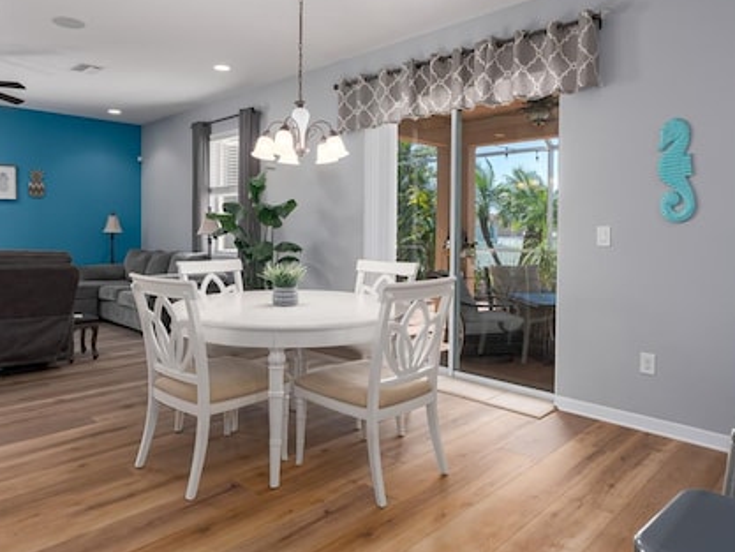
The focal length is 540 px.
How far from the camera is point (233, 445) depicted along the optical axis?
9.40 ft

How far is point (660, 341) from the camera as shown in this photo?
314 cm

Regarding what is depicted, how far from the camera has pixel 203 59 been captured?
183 inches

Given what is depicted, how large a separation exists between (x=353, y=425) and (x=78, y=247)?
5.77 meters

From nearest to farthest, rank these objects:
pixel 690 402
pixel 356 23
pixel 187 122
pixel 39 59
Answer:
pixel 690 402 < pixel 356 23 < pixel 39 59 < pixel 187 122

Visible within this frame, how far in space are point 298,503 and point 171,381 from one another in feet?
2.59

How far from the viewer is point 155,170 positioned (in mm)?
7445

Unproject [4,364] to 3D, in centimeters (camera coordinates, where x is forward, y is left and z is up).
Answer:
(393, 270, -65)

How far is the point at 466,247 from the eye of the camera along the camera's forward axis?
4132 mm

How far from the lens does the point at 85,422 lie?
3.12 m

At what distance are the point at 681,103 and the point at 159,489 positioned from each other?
10.6ft

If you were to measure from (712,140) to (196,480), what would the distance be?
9.84ft

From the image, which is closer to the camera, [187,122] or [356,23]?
[356,23]

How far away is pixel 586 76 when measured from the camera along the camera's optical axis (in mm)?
3161

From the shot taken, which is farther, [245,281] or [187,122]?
[187,122]

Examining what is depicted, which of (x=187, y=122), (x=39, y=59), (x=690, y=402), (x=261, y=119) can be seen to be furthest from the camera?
(x=187, y=122)

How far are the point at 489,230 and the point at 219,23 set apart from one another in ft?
8.23

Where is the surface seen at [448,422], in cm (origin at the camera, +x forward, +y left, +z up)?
(328, -47, -85)

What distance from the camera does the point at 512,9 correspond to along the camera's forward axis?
357cm

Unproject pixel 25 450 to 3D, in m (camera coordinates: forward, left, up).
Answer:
(2.72, 1.74, -0.88)

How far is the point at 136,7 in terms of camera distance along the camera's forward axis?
3516mm

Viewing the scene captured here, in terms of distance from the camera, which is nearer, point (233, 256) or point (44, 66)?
point (44, 66)

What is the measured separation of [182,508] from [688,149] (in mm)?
3024
